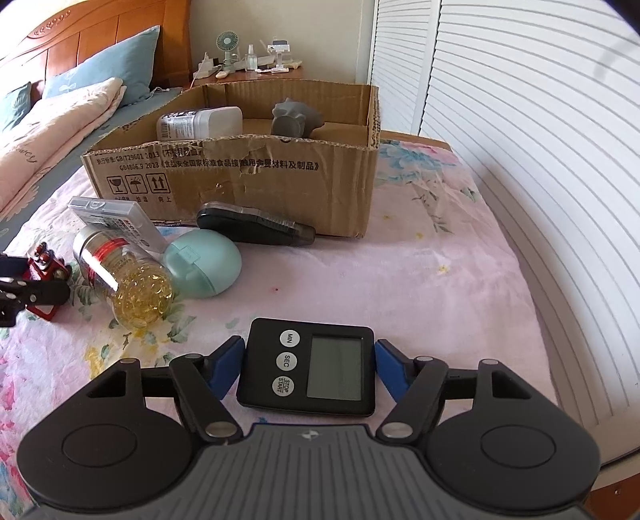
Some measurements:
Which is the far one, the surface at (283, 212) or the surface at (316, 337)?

That's the surface at (283, 212).

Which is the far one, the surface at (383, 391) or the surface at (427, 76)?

That's the surface at (427, 76).

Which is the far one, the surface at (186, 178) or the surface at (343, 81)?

That's the surface at (343, 81).

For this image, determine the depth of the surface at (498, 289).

It's 7.3 inches away.

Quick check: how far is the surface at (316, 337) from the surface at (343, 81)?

roughly 59.6 inches

